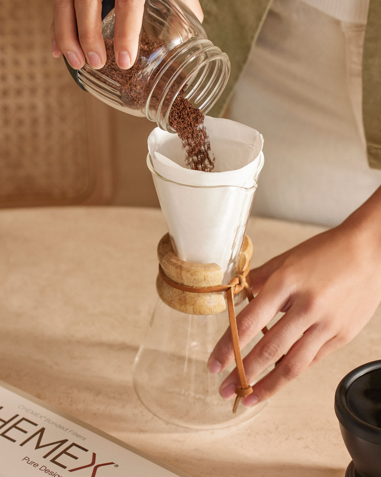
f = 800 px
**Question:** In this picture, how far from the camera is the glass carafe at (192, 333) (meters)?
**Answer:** 0.632 m.

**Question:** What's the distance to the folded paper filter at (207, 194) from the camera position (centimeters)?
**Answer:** 53.8 cm.

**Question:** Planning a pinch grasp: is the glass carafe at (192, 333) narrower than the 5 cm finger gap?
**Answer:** No.

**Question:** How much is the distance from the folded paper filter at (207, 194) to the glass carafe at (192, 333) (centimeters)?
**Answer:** 14.2 cm.

